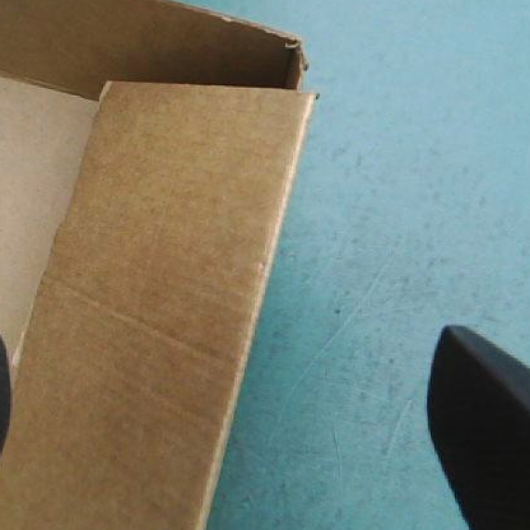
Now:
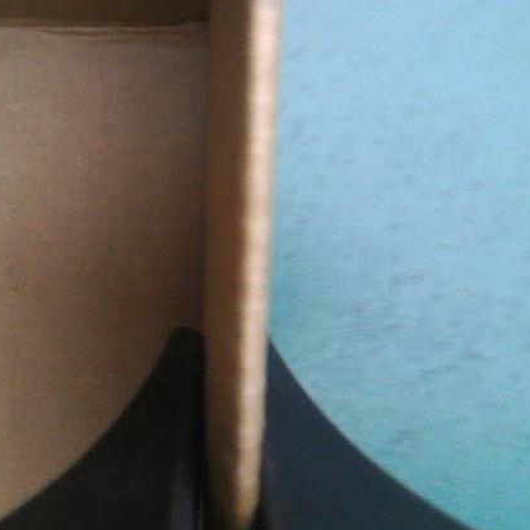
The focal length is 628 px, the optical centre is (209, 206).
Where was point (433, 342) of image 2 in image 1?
[452, 306]
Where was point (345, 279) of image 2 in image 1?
[391, 259]
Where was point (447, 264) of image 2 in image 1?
[462, 253]
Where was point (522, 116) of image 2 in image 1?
[513, 158]
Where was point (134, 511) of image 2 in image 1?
on the gripper
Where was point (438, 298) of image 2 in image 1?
[456, 276]
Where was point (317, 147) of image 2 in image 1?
[374, 171]
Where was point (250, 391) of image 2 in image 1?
moved
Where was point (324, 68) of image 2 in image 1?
[379, 122]
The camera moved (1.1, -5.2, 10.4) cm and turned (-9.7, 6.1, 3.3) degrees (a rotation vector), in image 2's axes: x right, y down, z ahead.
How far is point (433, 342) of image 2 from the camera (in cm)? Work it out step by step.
In image 1: (452, 306)
Lens distortion: small
Without the rotation = (452, 306) rotated by (9.7, -6.1, -3.3) degrees = (378, 186)
Disparity in y = 186 - 342 = -156 px
Pixels from centre = 186 - 206 = -20 px
Depth = (focal length * move down - pixels from centre * move ahead) / disparity = (628 * (-5.2) - (-20) * 10.4) / (-156) = (-3265.6 - (-208)) / (-156) = -3057.6 / (-156) = 19.6 cm
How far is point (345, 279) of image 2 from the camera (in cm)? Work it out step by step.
In image 1: (391, 259)
Lens distortion: small
Without the rotation = (391, 259) rotated by (9.7, -6.1, -3.3) degrees = (320, 144)
Disparity in y = 144 - 279 = -135 px
Pixels from centre = 144 - 206 = -62 px
Depth = (focal length * move down - pixels from centre * move ahead) / disparity = (628 * (-5.2) - (-62) * 10.4) / (-135) = (-3265.6 - (-644.8)) / (-135) = -2620.8 / (-135) = 19.4 cm
